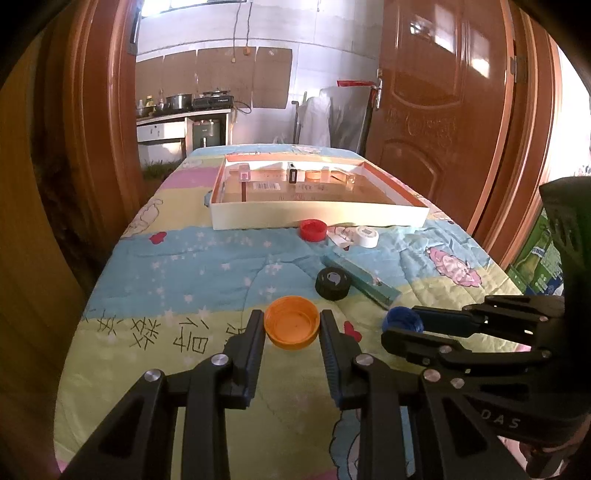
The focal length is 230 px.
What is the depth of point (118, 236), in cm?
22.7
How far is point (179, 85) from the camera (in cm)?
144.8
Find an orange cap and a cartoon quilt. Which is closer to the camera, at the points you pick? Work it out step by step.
Orange cap: pixel (292, 327), depth ≈ 11.5 cm
Cartoon quilt: pixel (185, 281), depth ≈ 17.9 cm
Comparison: 11.5 < 17.9
Answer: orange cap
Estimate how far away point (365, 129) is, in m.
1.173
